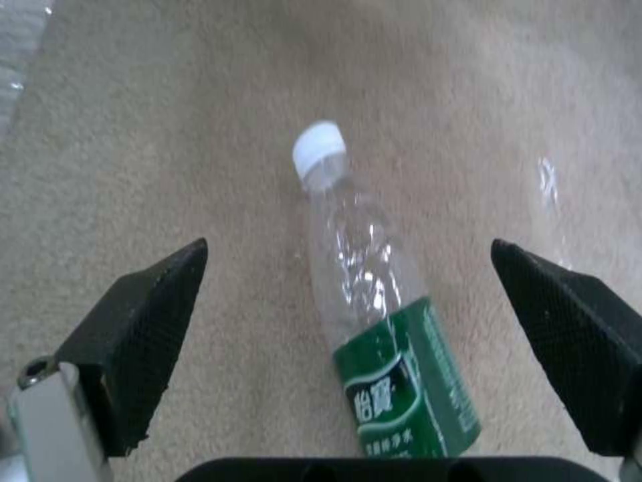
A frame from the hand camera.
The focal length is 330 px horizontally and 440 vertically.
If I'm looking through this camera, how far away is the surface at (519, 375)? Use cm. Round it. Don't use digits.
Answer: twenty-three centimetres
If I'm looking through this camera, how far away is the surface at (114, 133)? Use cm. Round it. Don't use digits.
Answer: nineteen centimetres
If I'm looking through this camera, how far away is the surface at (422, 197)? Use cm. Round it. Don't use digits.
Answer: twenty-four centimetres
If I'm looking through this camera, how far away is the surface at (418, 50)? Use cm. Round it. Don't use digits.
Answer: twenty-nine centimetres
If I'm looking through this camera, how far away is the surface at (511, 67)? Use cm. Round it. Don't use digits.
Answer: thirty-three centimetres
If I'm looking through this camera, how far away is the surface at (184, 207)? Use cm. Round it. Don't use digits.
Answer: nineteen centimetres
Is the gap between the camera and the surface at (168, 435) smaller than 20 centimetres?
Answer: yep
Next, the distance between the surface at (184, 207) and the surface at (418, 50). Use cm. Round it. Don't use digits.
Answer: twenty-two centimetres
